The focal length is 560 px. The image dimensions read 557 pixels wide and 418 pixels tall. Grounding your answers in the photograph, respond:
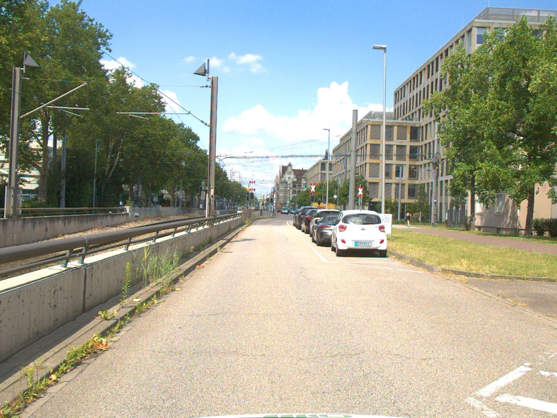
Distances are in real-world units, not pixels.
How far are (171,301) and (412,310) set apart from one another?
3.88 metres

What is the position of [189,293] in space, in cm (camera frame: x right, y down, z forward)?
(-162, 146, 1021)

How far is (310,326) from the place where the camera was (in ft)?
24.5

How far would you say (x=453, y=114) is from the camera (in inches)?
1794

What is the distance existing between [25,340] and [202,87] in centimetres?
1970

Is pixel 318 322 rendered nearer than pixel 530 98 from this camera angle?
Yes

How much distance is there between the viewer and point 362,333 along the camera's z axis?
721cm

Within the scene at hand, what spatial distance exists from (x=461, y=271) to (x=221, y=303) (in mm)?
6968

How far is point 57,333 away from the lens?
6.30 m

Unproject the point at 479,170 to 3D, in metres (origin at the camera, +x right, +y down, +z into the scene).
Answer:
(13.71, -2.53, 38.31)

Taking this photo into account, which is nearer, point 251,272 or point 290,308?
point 290,308

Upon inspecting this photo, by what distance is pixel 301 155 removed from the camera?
58.5 m

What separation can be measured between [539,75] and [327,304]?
990 inches

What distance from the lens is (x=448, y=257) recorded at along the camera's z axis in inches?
661

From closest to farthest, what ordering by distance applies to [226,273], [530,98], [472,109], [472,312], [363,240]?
[472,312]
[226,273]
[363,240]
[530,98]
[472,109]

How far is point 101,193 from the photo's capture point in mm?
74183

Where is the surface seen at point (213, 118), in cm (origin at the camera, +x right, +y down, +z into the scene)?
(-280, -370, 2419)

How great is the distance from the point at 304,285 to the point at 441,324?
413cm

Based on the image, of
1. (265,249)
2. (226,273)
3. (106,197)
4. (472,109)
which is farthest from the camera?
(106,197)

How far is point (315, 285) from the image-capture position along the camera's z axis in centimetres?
1156

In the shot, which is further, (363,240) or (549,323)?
(363,240)

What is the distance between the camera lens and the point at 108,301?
8436mm

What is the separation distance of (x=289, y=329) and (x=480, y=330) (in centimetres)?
249
